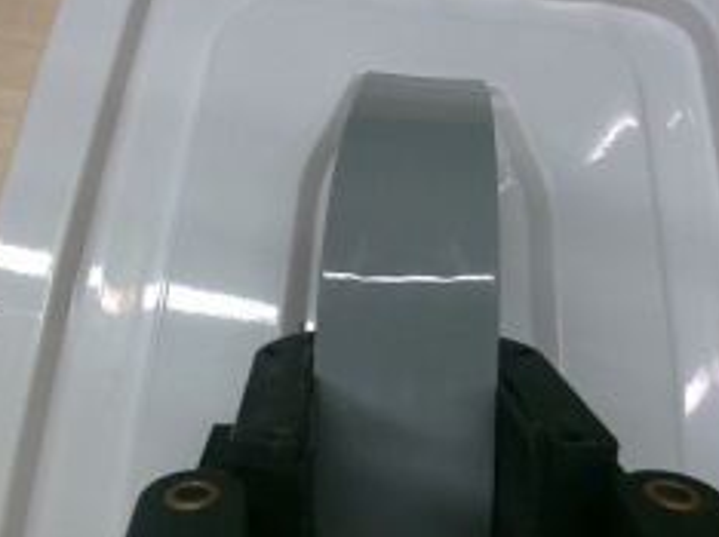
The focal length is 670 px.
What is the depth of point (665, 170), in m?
0.159
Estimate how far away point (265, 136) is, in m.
0.161
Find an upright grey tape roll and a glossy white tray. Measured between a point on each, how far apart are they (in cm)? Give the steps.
Upright grey tape roll: at (407, 283), depth ≈ 8.2 cm
Glossy white tray: at (69, 357), depth ≈ 14.6 cm
Offset in the image plane ≈ 6.8 cm
Depth offset = 14.6 - 8.2 = 6.4 cm
Distance = sqrt(offset in the image plane^2 + depth offset^2) = sqrt(6.8^2 + 6.4^2) = 9.3 cm
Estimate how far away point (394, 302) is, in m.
0.082
